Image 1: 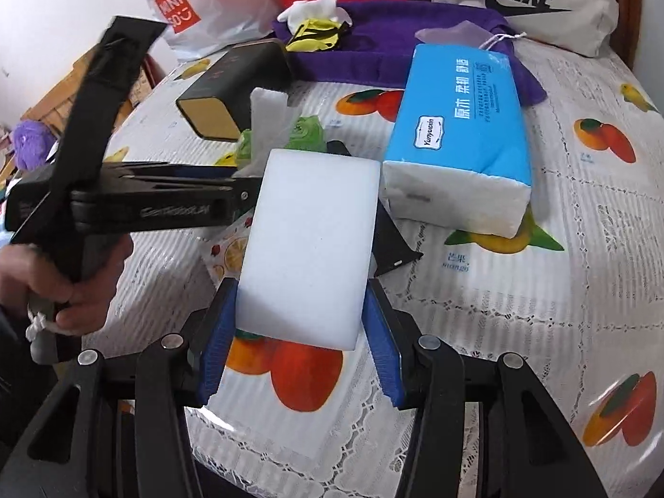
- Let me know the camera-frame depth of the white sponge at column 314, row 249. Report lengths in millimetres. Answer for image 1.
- 118 mm
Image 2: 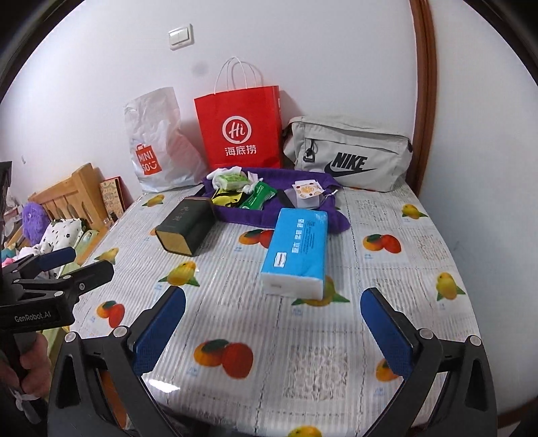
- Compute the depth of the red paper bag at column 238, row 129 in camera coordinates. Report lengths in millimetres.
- 537 mm
